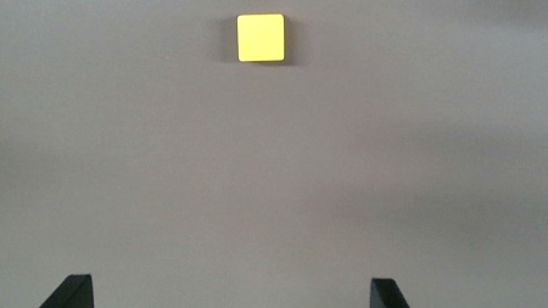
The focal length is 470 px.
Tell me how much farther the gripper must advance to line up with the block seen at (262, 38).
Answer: 14.4 inches
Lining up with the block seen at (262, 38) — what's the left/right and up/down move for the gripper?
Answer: right 0.4 inches / up 4.2 inches
